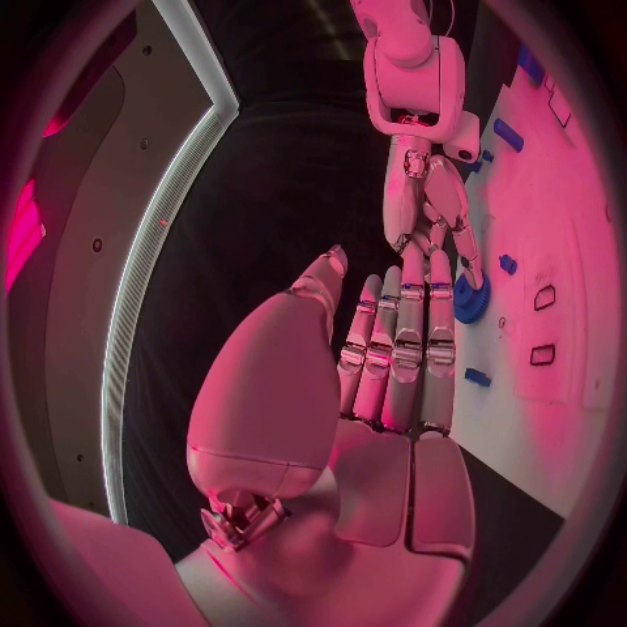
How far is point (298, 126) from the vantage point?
2.309 feet

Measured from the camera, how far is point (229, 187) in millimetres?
752

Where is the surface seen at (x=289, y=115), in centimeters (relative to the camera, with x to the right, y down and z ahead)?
(-14.8, -87.1, 73.8)

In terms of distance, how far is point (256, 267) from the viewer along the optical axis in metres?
0.638

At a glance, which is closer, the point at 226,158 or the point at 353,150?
the point at 353,150

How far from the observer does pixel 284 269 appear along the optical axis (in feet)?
1.998

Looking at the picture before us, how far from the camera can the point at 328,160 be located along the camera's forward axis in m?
0.630

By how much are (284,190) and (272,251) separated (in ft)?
0.739

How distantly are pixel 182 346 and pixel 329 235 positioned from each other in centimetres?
74.6

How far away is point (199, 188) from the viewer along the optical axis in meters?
0.838

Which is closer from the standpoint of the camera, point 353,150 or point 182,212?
point 353,150

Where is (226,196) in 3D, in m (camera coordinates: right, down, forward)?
(-0.442, -0.466, 0.745)

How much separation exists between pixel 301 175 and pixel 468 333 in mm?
713

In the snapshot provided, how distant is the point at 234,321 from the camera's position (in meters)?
0.632

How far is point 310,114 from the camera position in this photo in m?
0.701

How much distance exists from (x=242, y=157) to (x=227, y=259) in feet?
1.636
